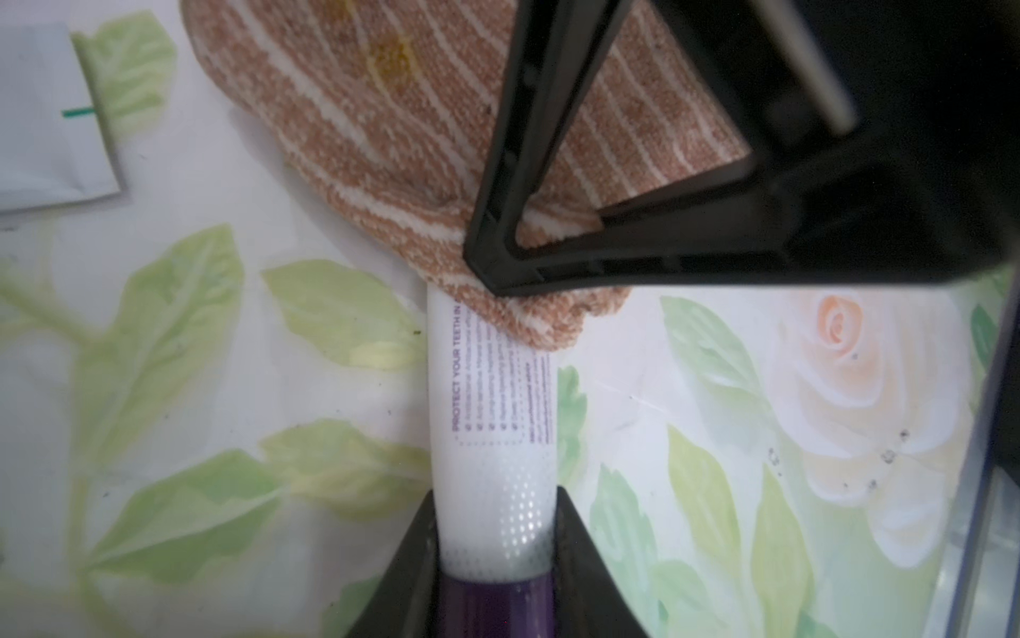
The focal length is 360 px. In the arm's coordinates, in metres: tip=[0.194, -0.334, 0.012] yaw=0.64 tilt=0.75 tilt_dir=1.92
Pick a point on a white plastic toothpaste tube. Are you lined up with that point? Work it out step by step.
White plastic toothpaste tube: at (491, 431)
Going straight down, the gripper lands at: (502, 513)
Error right in the picture ≈ -0.007 m
Error up in the picture ≈ 0.021 m
Picture right, in the arm's axes = (cos(yaw), sin(yaw)) = (cos(0.64), sin(0.64)) = (0.802, 0.597)
Picture up, in the arm's axes = (-sin(yaw), cos(yaw)) = (-0.597, 0.802)
Move = error right * picture right + error up * picture up = -0.007 * (0.802, 0.597) + 0.021 * (-0.597, 0.802) = (-0.018, 0.013) m
New position = tip + move = (0.194, -0.334) + (-0.018, 0.013) = (0.176, -0.321) m
Distance to move = sqrt((-0.018)^2 + 0.013^2) = 0.022 m
Lined up (within 0.02 m)? 0.022 >= 0.02, so no
